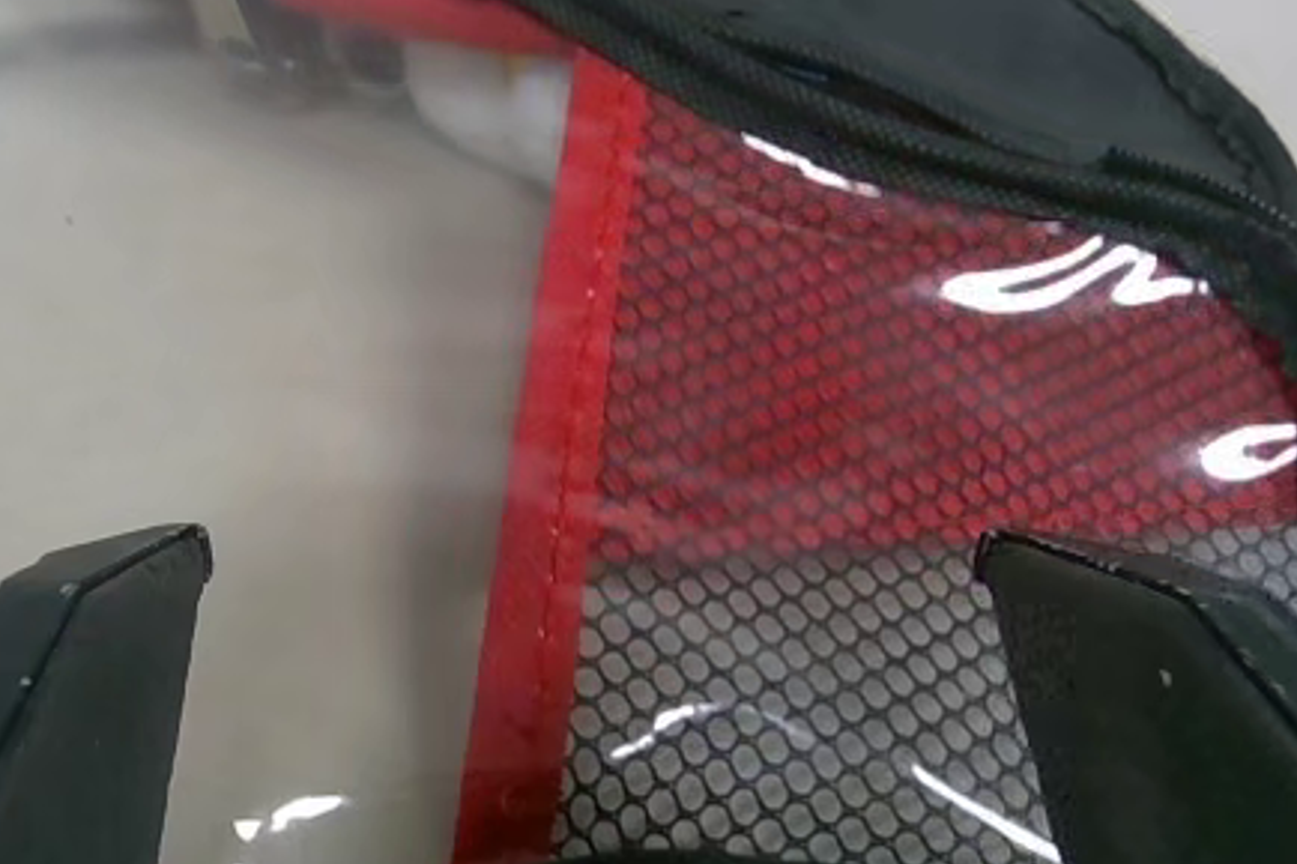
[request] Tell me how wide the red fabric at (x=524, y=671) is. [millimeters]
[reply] 11mm or so.
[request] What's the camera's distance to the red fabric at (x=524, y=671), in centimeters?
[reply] Roughly 14.3cm from the viewpoint.
